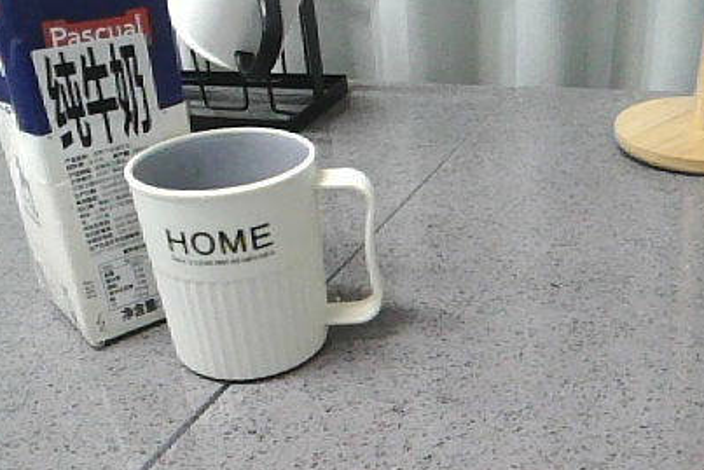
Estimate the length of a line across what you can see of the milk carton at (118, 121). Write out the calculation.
Real span ~ 8.7 cm
Edges: (5, 150), (184, 105)
Span in pixels = sqrt((184 - 5)**2 + (150 - 105)**2) = 185 px
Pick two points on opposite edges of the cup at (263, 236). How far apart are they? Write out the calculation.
Real span ~ 11.4 cm
Edges: (233, 128), (300, 364)
Span in pixels = sqrt((300 - 233)**2 + (364 - 128)**2) = 245 px
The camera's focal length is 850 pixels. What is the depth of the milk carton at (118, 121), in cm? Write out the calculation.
Depth = focal length * real span / span in pixels = 850 * 8.7 / 185 = 40.0 cm
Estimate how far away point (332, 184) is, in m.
0.371
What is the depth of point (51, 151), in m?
0.381
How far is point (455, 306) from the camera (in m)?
0.441
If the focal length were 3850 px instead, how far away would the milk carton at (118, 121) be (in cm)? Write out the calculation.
Depth = focal length * real span / span in pixels = 3850 * 8.7 / 185 = 181.1 cm
